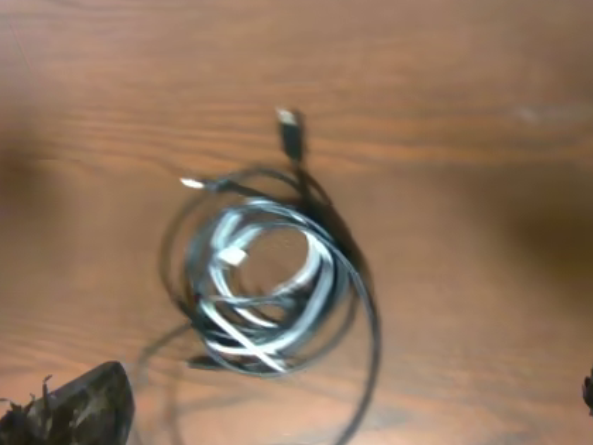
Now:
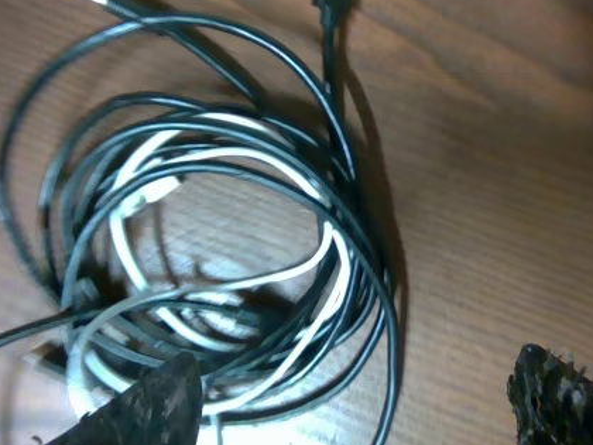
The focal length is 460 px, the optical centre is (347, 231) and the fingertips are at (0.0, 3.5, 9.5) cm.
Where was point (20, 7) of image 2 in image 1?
[157, 202]
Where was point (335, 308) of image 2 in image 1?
[329, 285]
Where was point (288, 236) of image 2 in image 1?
[299, 258]
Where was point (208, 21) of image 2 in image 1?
[242, 177]
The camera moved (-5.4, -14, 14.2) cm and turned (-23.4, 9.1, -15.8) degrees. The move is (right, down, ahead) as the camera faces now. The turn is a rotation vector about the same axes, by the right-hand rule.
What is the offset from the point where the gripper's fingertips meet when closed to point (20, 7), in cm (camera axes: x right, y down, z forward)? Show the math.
Match in image 1: (157, 202)
Lens distortion: small
Corrected for the turn = (157, 202) rotated by (23.4, -9.1, 15.8) degrees = (75, -94)
Disparity in y = -94 − 7 = -101 px
Pixels from centre = -94 − 231 = -325 px
Depth = (focal length × move down − pixels from centre × move ahead) / disparity = (460 × (-14) − (-325) × 14.2) / (-101) = (-6440 − (-4615)) / (-101) = -1825 / (-101) = 18.1 cm
Right of the camera ≈ -13.1 cm
Down from the camera ≈ -8.9 cm
Offset = (right, down, depth) − fingertips = (-13.1, -8.9, 18.1) − (0.0, 3.5, 9.5) = (-13.1, -12.4, 8.6) cm
Between the fingers? no
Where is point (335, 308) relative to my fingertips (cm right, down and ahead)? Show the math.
Match in image 1: (329, 285)
Lens distortion: small
Corrected for the turn = (329, 285) rotated by (23.4, -9.1, 15.8) degrees = (265, 76)
Disparity in y = 76 − 308 = -232 px
Pixels from centre = 76 − 231 = -155 px
Depth = (focal length × move down − pixels from centre × move ahead) / disparity = (460 × (-14) − (-155) × 14.2) / (-232) = (-6440 − (-2201)) / (-232) = -4239 / (-232) = 18.3 cm
Right of the camera = (x − centre x) × depth / focal length = (335 − 347) × 18.3 / 460 = -0.5 cm
Down from the camera = (y − centre y) × depth / focal length = (308 − 231) × 18.3 / 460 = 3.1 cm
Offset = (right, down, depth) − fingertips = (-0.5, 3.1, 18.3) − (0.0, 3.5, 9.5) = (-0.5, -0.4, 8.8) cm
Between the fingers? no
